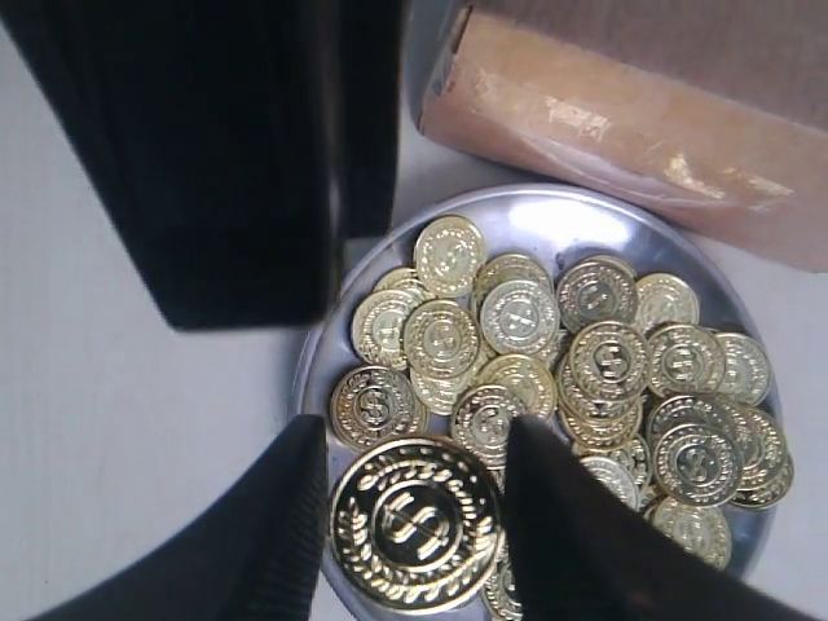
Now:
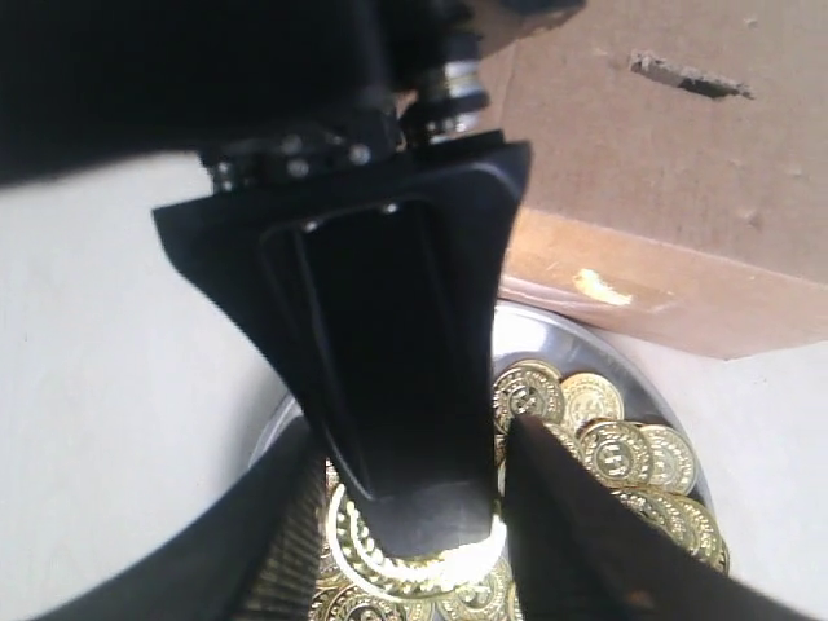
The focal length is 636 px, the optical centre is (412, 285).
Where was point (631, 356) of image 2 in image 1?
[717, 261]
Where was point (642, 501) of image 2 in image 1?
[708, 407]
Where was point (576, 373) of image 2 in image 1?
[653, 273]
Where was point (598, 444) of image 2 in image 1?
[668, 347]
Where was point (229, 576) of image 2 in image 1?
on the gripper
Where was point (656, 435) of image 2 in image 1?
[732, 343]
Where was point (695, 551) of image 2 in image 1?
[758, 462]
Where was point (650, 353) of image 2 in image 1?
[735, 260]
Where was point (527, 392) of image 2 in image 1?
[598, 288]
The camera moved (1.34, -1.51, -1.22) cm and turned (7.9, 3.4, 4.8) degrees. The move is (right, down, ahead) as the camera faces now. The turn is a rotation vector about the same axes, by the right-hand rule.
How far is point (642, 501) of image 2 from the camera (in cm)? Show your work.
In image 1: (708, 407)
Lens distortion: small
Corrected for the turn = (708, 407) rotated by (-7.9, -3.4, -4.8) degrees = (685, 472)
Parallax in x = 685 − 642 = 43 px
Pixels from centre = 685 − 412 = 273 px
Depth = (focal length × move right − pixels from centre × move ahead) ÷ parallax = (636 × 1.34 − 273 × (-1.22)) ÷ 43 = (852.24 − (-333.06)) ÷ 43 = 1185.3 ÷ 43 = 27.6 cm
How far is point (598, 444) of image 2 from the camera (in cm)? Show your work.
In image 1: (668, 347)
Lens distortion: small
Corrected for the turn = (668, 347) rotated by (-7.9, -3.4, -4.8) degrees = (638, 415)
Parallax in x = 638 − 598 = 40 px
Pixels from centre = 638 − 412 = 226 px
Depth = (focal length × move right − pixels from centre × move ahead) ÷ parallax = (636 × 1.34 − 226 × (-1.22)) ÷ 40 = (852.24 − (-275.72)) ÷ 40 = 1127.96 ÷ 40 = 28.2 cm
